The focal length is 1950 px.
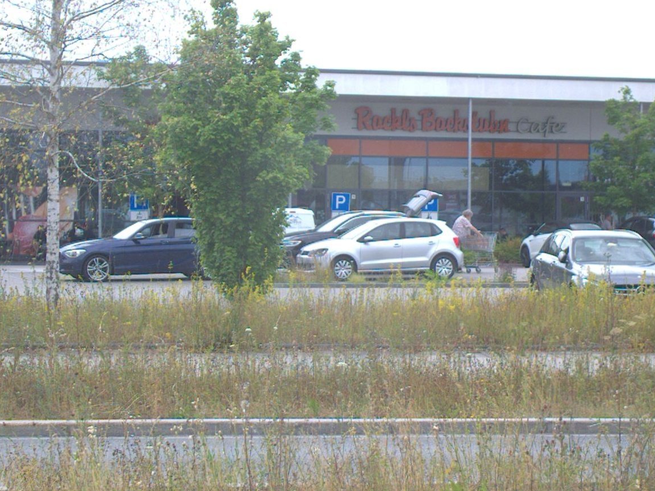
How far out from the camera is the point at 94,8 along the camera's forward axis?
20.3m

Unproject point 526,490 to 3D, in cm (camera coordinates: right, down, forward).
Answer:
(88, 107, 858)

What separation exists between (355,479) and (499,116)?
6401 centimetres

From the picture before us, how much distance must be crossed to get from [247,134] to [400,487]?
18375 mm

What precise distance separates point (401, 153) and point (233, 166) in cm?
4346

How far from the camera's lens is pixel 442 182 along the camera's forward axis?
233 feet

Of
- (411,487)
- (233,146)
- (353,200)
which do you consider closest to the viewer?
(411,487)

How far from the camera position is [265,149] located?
87.2ft

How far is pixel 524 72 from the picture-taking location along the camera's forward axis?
2632 inches

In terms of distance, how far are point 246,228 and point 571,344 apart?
1117 centimetres

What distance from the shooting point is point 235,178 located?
2751cm

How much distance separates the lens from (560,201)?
7675 cm

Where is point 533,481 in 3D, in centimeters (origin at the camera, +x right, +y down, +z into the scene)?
(87, 99, 822)

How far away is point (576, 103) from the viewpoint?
70357mm

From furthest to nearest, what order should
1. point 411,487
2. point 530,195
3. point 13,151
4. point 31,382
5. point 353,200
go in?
point 530,195 → point 353,200 → point 13,151 → point 31,382 → point 411,487

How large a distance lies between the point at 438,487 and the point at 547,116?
64.6 metres

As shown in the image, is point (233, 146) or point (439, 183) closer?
point (233, 146)

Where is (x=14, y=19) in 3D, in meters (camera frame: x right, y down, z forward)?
(-3.57, -2.57, 22.16)

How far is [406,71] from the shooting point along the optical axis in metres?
65.7

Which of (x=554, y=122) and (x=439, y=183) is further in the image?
(x=554, y=122)

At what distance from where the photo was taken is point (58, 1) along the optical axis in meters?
20.3

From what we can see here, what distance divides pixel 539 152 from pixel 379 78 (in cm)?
913

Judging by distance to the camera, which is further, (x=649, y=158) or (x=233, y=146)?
(x=649, y=158)
